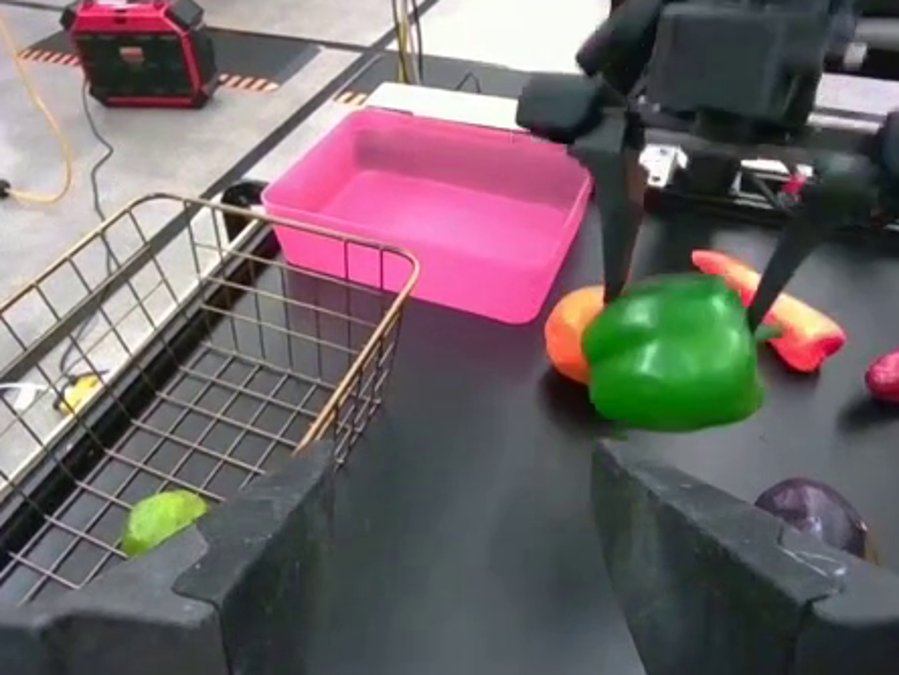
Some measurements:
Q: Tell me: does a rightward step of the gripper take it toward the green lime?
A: Nope
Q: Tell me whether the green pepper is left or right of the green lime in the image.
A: right
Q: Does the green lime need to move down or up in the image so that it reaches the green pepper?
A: up
